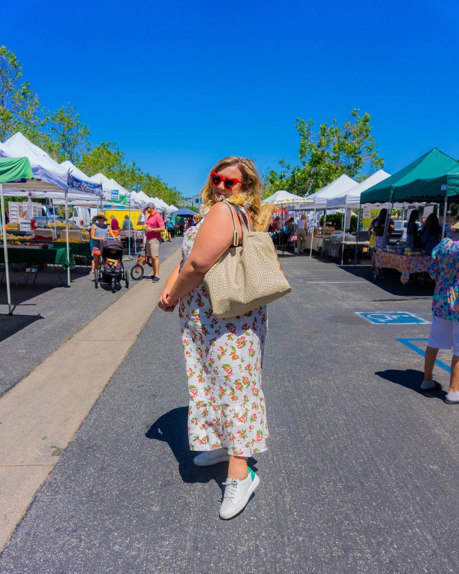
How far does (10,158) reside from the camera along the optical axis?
6.75 m

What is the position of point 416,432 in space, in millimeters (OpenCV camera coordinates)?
(1455, 1134, 3400)

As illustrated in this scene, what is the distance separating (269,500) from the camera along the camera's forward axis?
101 inches

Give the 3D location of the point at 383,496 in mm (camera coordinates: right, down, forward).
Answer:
(918, 1247, 2598)

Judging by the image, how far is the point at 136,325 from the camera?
6801 millimetres

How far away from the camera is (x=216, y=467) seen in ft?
9.50

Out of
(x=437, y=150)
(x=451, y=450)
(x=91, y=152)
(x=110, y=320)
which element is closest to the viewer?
(x=451, y=450)

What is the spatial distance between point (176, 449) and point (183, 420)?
44 centimetres

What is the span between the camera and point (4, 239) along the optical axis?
23.2 feet

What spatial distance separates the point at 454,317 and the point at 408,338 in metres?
2.37

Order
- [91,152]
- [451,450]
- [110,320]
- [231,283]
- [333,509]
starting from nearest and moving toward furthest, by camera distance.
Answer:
[231,283] < [333,509] < [451,450] < [110,320] < [91,152]

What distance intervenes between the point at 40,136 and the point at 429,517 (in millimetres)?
29528

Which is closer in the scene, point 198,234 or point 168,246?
point 198,234

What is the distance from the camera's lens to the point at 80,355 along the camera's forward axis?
521cm

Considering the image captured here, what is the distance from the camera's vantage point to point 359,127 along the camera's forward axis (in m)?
32.4

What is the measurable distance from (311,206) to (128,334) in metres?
15.6

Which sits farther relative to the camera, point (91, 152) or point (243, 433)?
point (91, 152)

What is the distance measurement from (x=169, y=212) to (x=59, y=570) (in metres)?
38.7

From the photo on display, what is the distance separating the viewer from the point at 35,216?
2097 centimetres

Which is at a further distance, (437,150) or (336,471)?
(437,150)

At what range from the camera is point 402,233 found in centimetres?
1834

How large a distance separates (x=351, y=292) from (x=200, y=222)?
8.51 m

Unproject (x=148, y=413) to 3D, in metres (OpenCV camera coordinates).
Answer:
(-0.67, 1.06, 3.65)
